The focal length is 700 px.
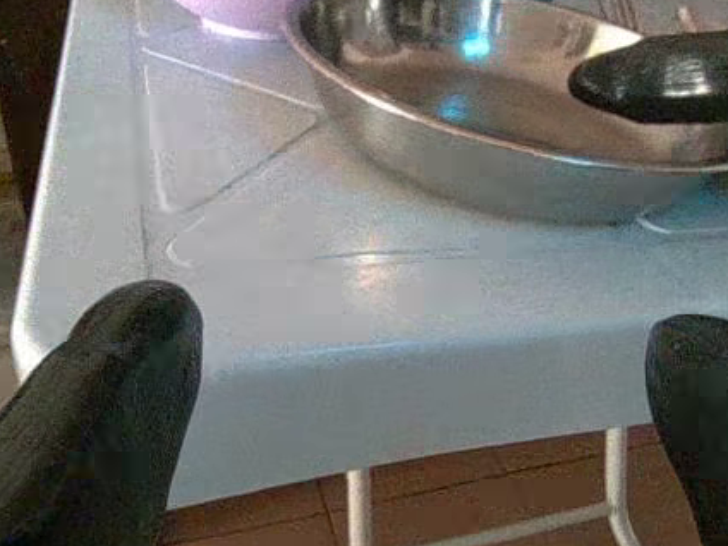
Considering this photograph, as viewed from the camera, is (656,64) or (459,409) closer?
(459,409)

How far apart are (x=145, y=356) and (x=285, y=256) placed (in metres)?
0.100

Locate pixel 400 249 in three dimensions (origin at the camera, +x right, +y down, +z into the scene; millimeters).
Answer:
(10, -6, 185)

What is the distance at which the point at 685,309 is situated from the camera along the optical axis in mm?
174

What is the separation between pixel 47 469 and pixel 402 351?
9.9cm

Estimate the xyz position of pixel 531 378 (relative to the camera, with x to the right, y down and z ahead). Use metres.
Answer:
(0.041, 0.026, 0.167)

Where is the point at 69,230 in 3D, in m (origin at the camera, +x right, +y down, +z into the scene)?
(-0.076, -0.011, 0.181)

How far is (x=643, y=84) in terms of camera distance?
9.16 inches

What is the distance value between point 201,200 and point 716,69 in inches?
6.31

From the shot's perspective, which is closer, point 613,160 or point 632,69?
point 613,160

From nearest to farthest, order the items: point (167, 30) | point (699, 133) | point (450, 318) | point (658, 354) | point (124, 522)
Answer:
point (124, 522) → point (658, 354) → point (450, 318) → point (699, 133) → point (167, 30)

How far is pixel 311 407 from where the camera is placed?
0.153 m

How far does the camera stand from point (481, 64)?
29.0 centimetres

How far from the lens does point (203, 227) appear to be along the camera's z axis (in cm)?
18.6

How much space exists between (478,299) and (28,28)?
0.429m

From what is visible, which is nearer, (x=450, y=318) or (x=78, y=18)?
(x=450, y=318)

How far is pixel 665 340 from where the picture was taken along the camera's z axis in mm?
96

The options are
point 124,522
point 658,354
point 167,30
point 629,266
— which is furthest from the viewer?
point 167,30

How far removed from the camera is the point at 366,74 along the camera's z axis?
0.267 metres

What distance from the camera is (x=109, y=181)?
20.4cm

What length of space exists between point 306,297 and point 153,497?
8.4 centimetres

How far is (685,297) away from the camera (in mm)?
178
